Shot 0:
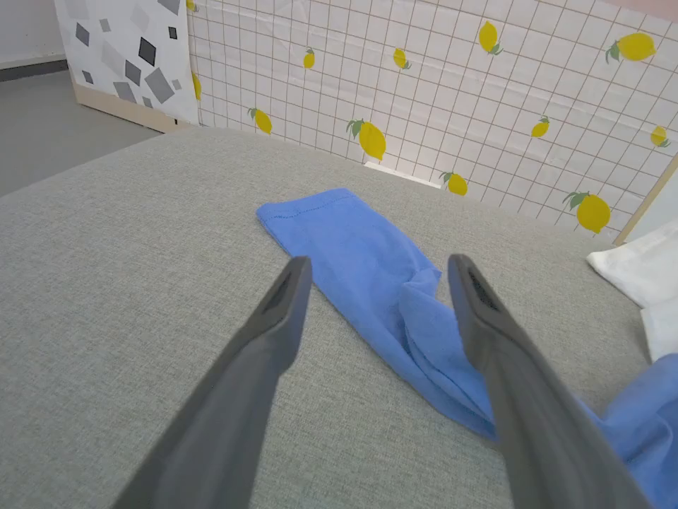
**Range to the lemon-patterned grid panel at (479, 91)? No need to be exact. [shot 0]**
The lemon-patterned grid panel at (479, 91) is at a depth of 0.77 m.

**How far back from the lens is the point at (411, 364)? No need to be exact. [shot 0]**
The depth at the point at (411, 364) is 0.20 m.

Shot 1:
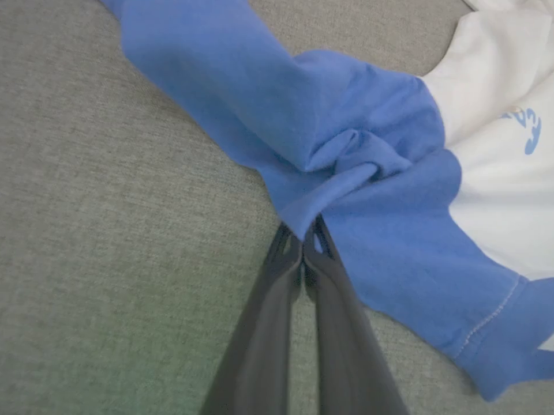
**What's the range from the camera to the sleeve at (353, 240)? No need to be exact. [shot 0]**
Measured from the camera, the sleeve at (353, 240) is 0.29 m away.

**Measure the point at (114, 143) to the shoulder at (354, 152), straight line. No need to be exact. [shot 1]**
distance from the point at (114, 143) to the shoulder at (354, 152) is roughly 0.10 m

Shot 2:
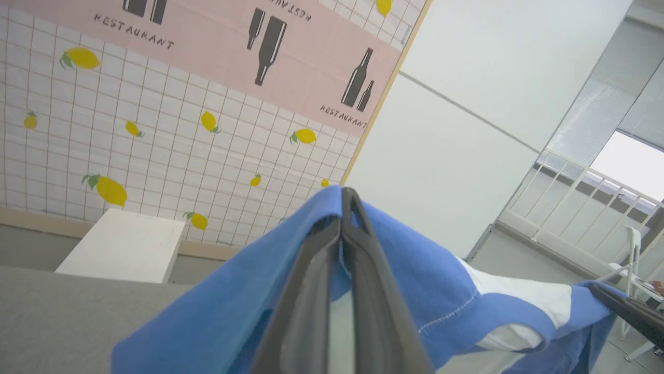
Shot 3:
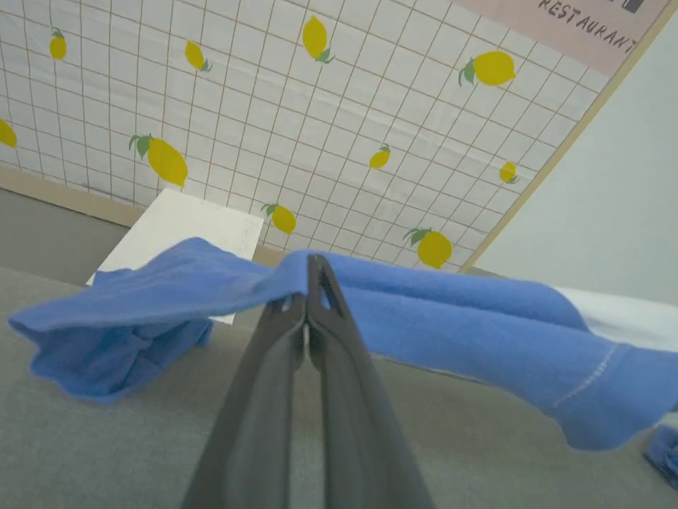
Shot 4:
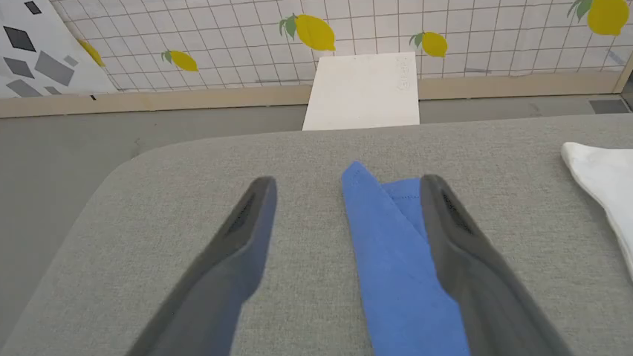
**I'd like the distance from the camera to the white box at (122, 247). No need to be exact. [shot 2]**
The estimated depth of the white box at (122, 247) from the camera is 0.67 m.

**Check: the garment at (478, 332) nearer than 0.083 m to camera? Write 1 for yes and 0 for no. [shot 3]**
0

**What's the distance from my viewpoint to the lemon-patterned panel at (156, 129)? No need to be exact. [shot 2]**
In camera coordinates, the lemon-patterned panel at (156, 129) has a depth of 0.71 m.

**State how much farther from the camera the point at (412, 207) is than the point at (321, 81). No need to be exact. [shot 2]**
Along the optical axis, the point at (412, 207) lies beyond the point at (321, 81) by 0.58 m.

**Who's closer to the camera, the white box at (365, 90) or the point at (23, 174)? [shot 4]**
Depth-wise, of the white box at (365, 90) and the point at (23, 174), the nearer is the white box at (365, 90).

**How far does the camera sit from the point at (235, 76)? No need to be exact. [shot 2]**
The distance between the camera and the point at (235, 76) comes out to 0.70 m.

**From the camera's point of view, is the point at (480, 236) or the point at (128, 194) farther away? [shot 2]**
Of the two, the point at (128, 194) and the point at (480, 236), the farther is the point at (480, 236).

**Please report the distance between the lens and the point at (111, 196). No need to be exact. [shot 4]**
The depth of the point at (111, 196) is 0.38 m.

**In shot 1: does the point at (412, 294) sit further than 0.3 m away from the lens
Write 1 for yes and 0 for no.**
0

